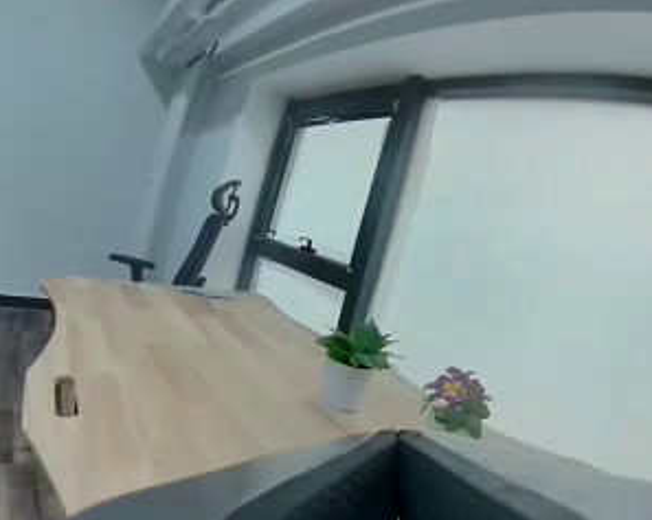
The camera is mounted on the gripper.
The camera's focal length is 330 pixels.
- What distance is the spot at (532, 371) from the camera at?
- It's about 89 cm away.
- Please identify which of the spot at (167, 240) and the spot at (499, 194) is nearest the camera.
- The spot at (499, 194) is nearer the lens.
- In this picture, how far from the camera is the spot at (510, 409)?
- Depth: 92 cm.
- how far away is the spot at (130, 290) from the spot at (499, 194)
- Estimated: 127 cm.
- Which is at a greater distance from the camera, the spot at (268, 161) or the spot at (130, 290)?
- The spot at (268, 161), I'd say.
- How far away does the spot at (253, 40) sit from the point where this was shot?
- Its depth is about 177 cm.
